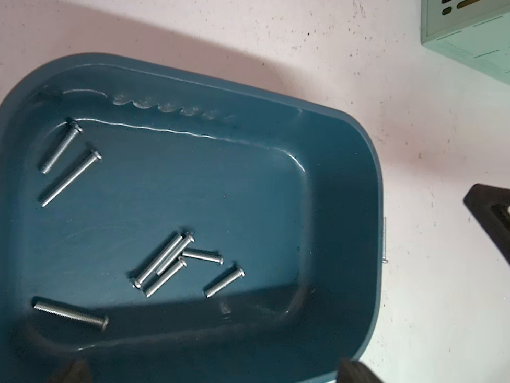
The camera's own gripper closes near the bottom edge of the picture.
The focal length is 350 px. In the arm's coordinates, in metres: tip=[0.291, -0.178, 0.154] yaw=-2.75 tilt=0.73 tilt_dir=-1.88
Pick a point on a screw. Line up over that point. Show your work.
Screw: pixel (95, 156)
Spot straight below the gripper: (96, 284)
Offset right in the picture ≈ -0.003 m
Offset up in the picture ≈ 0.072 m
Picture right, in the arm's axes = (cos(yaw), sin(yaw)) = (cos(-2.75), sin(-2.75)) = (-0.924, -0.382)
Picture up, in the arm's axes = (-sin(yaw), cos(yaw)) = (0.382, -0.924)
Move = offset right × picture right + offset up × picture up = -0.003 × (-0.924, -0.382) + 0.072 × (0.382, -0.924) = (0.030, -0.065) m
Target = tip + move = (0.291, -0.178) + (0.030, -0.065) = (0.321, -0.243) m
Distance to move = √(0.030² + (-0.065)²) = 0.072 m
Lined up before the move (within 0.02 m)? 0.072 ≥ 0.02, so no
